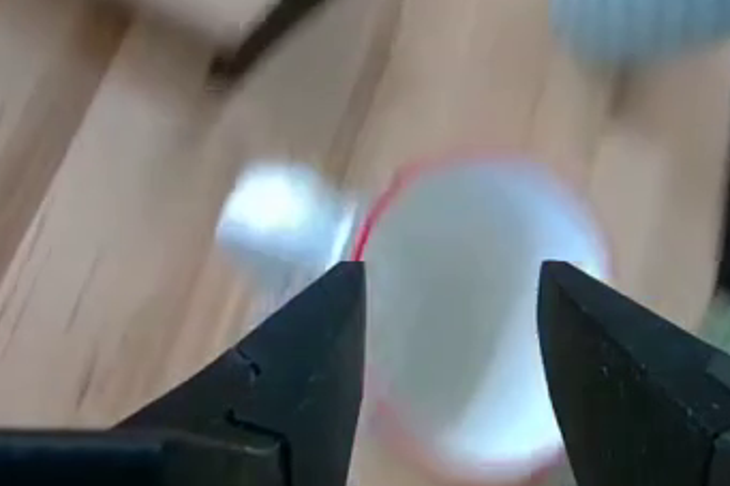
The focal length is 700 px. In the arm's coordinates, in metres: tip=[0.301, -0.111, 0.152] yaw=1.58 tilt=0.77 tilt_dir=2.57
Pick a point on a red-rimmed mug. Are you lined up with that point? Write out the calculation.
Red-rimmed mug: at (459, 232)
Spot straight below the gripper: (216, 334)
Offset right in the picture ≈ 0.041 m
Offset up in the picture ≈ 0.025 m
Picture right, in the arm's axes = (cos(yaw), sin(yaw)) = (cos(1.58), sin(1.58)) = (-0.009, 1.000)
Picture up, in the arm's axes = (-sin(yaw), cos(yaw)) = (-1.000, -0.009)
Move = offset right × picture right + offset up × picture up = 0.041 × (-0.009, 1.000) + 0.025 × (-1.000, -0.009) = (-0.025, 0.041) m
New position = tip + move = (0.301, -0.111) + (-0.025, 0.041) = (0.276, -0.070) m
Length of the move = √((-0.025)² + 0.041²) = 0.048 m
Lined up (within 0.02 m)? 0.048 ≥ 0.02, so no
